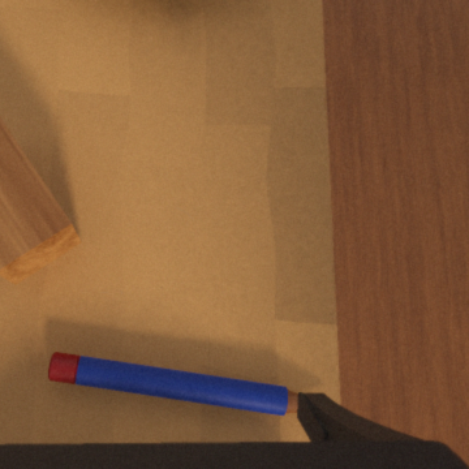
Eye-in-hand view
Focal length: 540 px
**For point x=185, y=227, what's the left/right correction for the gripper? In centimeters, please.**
right 2 centimeters

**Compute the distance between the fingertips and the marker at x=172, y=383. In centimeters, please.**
9 centimeters

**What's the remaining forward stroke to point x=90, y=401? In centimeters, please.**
9 centimeters

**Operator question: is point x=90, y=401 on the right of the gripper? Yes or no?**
no

